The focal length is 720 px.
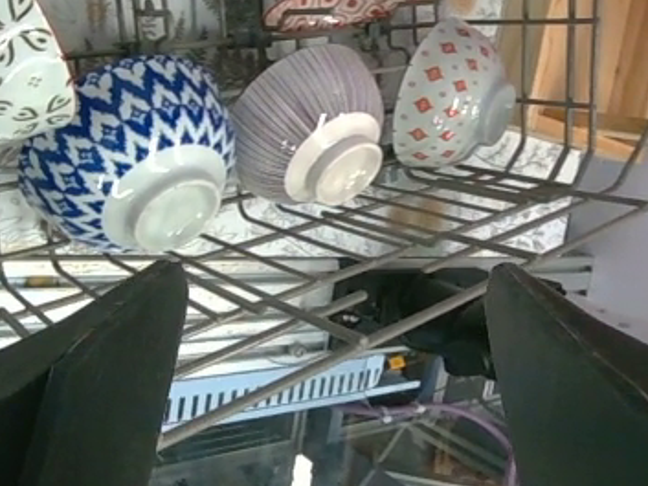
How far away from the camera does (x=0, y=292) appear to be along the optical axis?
435mm

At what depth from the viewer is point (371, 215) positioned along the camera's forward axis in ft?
1.911

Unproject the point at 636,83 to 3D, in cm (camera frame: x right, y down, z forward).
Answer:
(35.0, -18.0, 78.8)

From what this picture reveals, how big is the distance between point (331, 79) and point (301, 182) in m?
0.063

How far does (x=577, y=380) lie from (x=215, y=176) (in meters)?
0.292

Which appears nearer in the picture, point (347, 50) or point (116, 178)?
point (116, 178)

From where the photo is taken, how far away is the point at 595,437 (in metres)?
0.090

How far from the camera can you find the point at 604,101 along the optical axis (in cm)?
79.6

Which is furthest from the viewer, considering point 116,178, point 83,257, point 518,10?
point 518,10

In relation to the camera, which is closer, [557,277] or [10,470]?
[10,470]

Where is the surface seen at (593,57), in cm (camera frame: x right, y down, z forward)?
(19.2, -13.2, 50.0)

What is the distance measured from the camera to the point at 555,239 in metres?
0.807

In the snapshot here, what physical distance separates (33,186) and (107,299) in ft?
0.810

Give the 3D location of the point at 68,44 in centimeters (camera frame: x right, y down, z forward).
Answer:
(-15.1, -11.7, 42.4)

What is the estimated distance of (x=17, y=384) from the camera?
3.54 inches

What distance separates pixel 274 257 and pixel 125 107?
0.244 meters

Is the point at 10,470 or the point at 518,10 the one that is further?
the point at 518,10

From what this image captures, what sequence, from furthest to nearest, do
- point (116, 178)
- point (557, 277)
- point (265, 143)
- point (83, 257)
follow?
point (557, 277) > point (83, 257) > point (265, 143) > point (116, 178)

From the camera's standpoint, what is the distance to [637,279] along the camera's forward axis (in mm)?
833

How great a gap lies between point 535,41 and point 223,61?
30.4 centimetres

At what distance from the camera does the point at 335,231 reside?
59.1 cm

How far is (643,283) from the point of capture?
2.719 feet

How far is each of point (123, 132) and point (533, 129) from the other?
1.424ft
